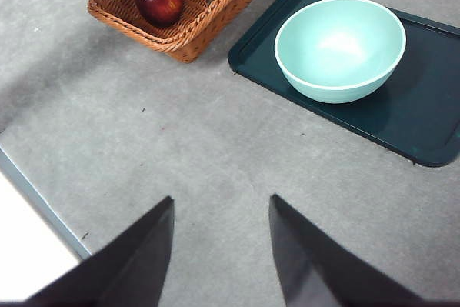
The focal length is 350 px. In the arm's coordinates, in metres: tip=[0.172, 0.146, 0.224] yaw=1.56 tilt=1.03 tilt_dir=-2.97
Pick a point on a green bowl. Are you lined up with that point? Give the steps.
Green bowl: pixel (339, 47)
Going straight down, the gripper lands at: (292, 303)
Gap right in the picture ≈ 0.084 m
Gap up in the picture ≈ 0.253 m
Picture right, in the arm's axes = (cos(yaw), sin(yaw)) = (cos(1.56), sin(1.56)) = (0.011, 1.000)
Picture up, in the arm's axes = (-sin(yaw), cos(yaw)) = (-1.000, 0.011)
Move = gap right * picture right + gap up * picture up = 0.084 * (0.011, 1.000) + 0.253 * (-1.000, 0.011) = (-0.252, 0.087) m
New position = tip + move = (0.172, 0.146) + (-0.252, 0.087) = (-0.080, 0.233) m
Length of the move = sqrt((-0.252)^2 + 0.087^2) = 0.267 m
Lined up (within 0.02 m)? 0.267 >= 0.02, so no
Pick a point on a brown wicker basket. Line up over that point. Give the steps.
Brown wicker basket: pixel (184, 40)
Going straight down, the gripper lands at: (292, 303)
Gap right in the picture ≈ -0.082 m
Gap up in the picture ≈ 0.257 m
Picture right, in the arm's axes = (cos(yaw), sin(yaw)) = (cos(1.56), sin(1.56)) = (0.011, 1.000)
Picture up, in the arm's axes = (-sin(yaw), cos(yaw)) = (-1.000, 0.011)
Move = gap right * picture right + gap up * picture up = -0.082 * (0.011, 1.000) + 0.257 * (-1.000, 0.011) = (-0.258, -0.079) m
New position = tip + move = (0.172, 0.146) + (-0.258, -0.079) = (-0.086, 0.067) m
Length of the move = sqrt((-0.258)^2 + (-0.079)^2) = 0.270 m
Lined up already (within 0.02 m)? 0.270 >= 0.02, so no
